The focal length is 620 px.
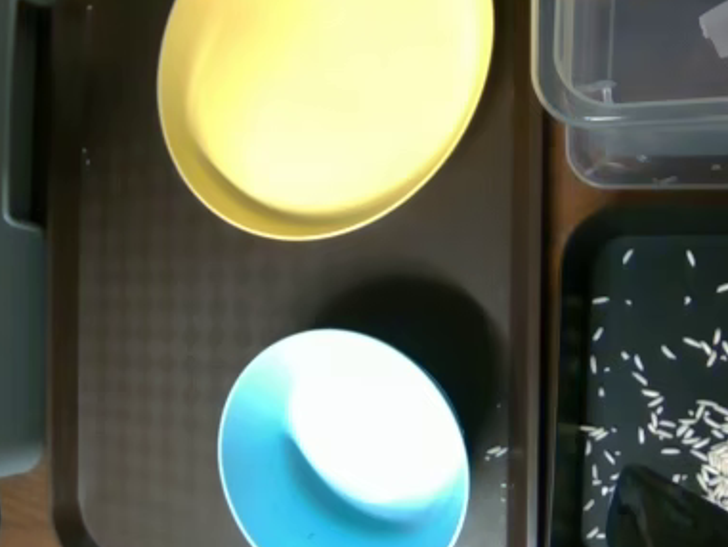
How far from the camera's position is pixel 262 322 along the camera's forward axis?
341mm

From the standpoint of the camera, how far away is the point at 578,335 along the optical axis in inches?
11.16

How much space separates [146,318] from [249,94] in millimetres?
148

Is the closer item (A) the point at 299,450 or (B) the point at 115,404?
(A) the point at 299,450

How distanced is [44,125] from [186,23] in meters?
0.133

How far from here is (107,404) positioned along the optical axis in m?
0.381

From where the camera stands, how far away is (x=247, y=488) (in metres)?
0.298

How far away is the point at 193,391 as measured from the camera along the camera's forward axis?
0.357 meters

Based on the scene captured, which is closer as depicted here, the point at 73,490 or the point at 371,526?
the point at 371,526

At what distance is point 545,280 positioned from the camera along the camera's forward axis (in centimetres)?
28.9

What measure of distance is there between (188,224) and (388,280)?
129 mm

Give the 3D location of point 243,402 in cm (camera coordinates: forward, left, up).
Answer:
(29.7, 5.9, -6.3)

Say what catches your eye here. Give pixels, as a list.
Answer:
- clear tub (587, 83)

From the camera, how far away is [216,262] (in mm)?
352

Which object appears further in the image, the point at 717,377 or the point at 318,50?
the point at 318,50

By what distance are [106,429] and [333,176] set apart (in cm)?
21.9

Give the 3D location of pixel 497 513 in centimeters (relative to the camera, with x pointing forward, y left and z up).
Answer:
(29.3, -6.1, -11.2)

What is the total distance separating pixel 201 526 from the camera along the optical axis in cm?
35.3
